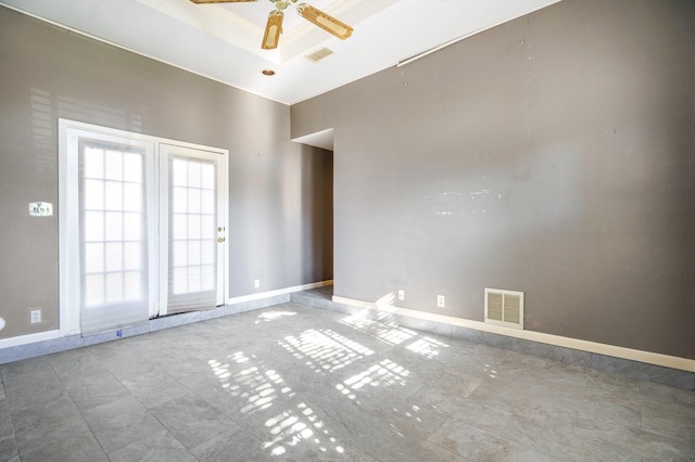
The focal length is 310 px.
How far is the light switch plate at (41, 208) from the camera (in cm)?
301.0
